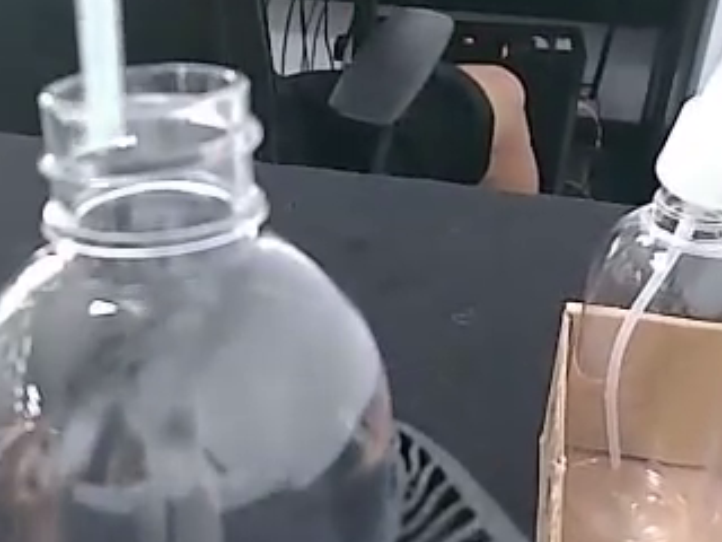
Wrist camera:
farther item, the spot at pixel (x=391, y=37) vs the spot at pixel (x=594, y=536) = The spot at pixel (x=391, y=37).
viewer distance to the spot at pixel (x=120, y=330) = 0.117 meters.
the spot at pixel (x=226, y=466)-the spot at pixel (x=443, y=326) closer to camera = The spot at pixel (x=226, y=466).
